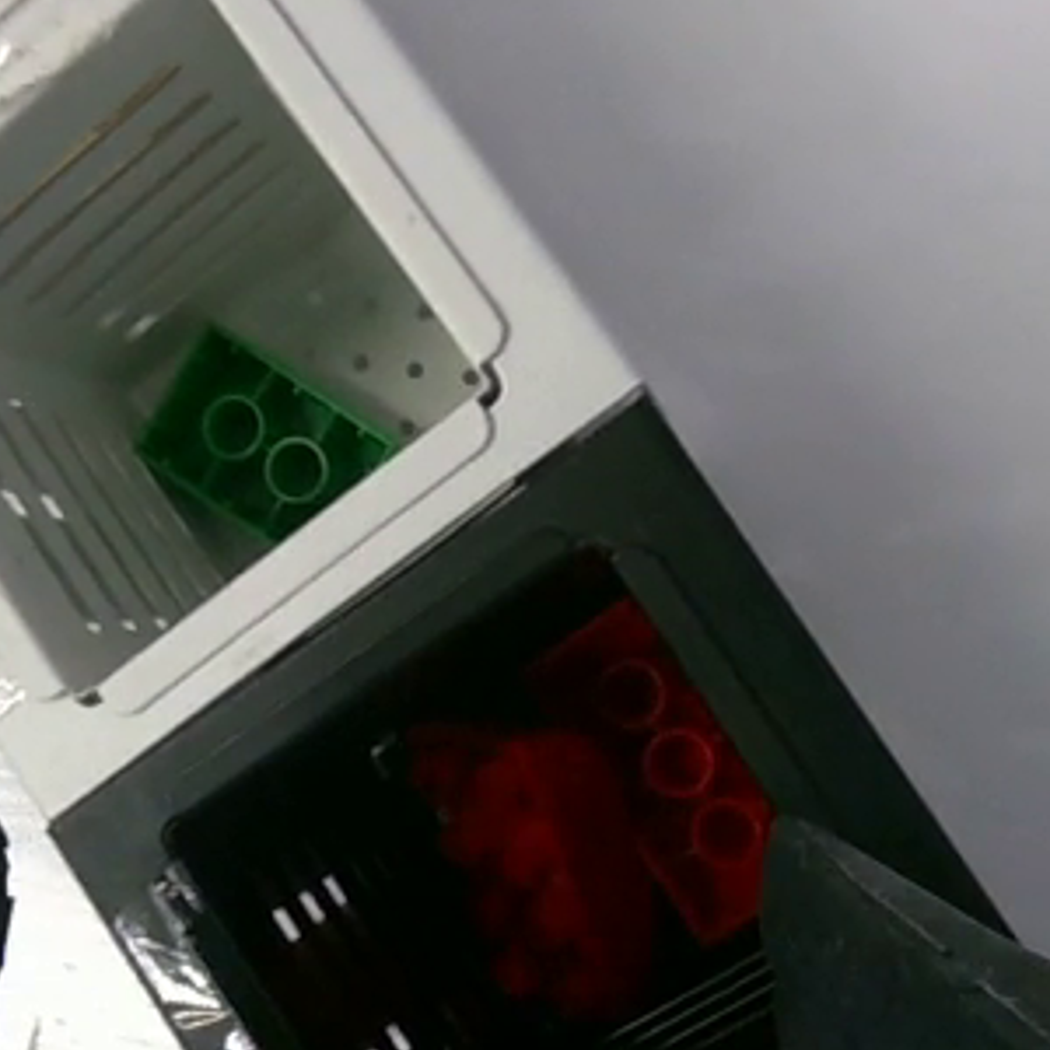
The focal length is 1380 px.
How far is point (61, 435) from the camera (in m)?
0.255
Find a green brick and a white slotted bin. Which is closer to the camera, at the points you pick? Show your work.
Green brick: pixel (253, 442), depth ≈ 28.4 cm
White slotted bin: pixel (162, 134), depth ≈ 22.4 cm
Depths: 22.4 < 28.4
Closer: white slotted bin
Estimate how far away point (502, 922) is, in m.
0.266
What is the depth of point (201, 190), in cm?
25.0
